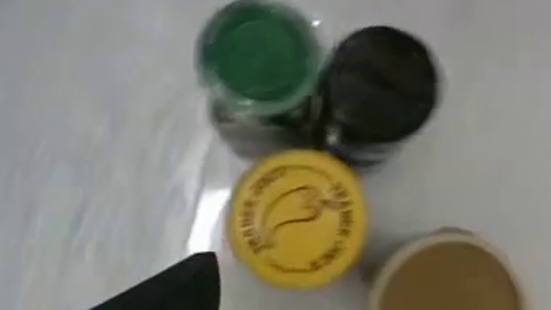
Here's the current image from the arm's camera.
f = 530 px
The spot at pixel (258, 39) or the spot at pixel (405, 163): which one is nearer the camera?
Pretty sure it's the spot at pixel (258, 39).
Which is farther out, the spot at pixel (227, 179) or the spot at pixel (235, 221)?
the spot at pixel (227, 179)
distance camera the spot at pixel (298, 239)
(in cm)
Approximately 17.9 cm.
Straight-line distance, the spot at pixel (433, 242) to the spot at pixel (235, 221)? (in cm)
Just about 6.9 cm.
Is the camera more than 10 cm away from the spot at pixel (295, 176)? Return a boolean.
True
